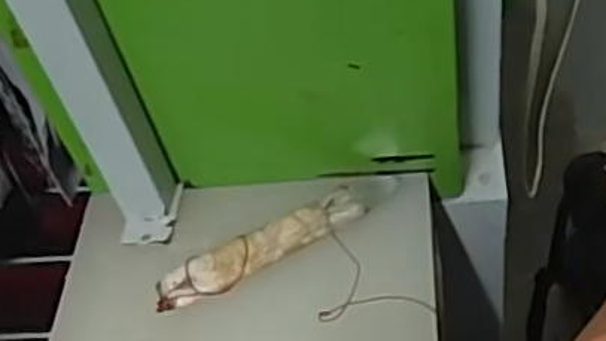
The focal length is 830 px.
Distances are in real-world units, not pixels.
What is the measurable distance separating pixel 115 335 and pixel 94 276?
0.177 feet

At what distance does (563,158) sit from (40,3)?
4.177ft

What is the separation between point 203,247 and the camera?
0.559 metres

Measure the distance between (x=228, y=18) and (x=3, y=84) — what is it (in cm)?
18.7

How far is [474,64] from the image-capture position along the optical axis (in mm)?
572

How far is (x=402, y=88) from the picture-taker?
1.668 ft

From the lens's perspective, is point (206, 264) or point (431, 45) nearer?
point (431, 45)

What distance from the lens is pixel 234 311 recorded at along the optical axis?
20.05 inches

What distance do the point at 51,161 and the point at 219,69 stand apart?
162 mm

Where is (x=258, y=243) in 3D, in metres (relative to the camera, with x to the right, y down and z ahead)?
(-0.028, 0.046, 0.534)

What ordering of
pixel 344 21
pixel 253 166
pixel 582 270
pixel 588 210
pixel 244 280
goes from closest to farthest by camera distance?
1. pixel 344 21
2. pixel 244 280
3. pixel 253 166
4. pixel 588 210
5. pixel 582 270

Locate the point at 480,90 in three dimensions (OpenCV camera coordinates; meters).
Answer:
(0.126, -0.057, 0.585)

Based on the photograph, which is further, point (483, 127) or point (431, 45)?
point (483, 127)

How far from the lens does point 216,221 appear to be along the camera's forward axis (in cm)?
56.9

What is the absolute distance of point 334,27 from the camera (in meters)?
0.472

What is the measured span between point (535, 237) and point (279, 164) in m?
1.046

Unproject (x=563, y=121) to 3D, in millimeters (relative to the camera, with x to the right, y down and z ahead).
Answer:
(491, -92, 1534)

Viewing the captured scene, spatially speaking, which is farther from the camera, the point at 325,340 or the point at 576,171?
the point at 576,171

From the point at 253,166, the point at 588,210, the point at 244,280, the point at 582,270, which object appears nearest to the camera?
the point at 244,280

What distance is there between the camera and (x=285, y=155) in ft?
1.853

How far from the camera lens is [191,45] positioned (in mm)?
491

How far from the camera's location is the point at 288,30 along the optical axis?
478 millimetres

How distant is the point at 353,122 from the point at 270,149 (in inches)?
2.44
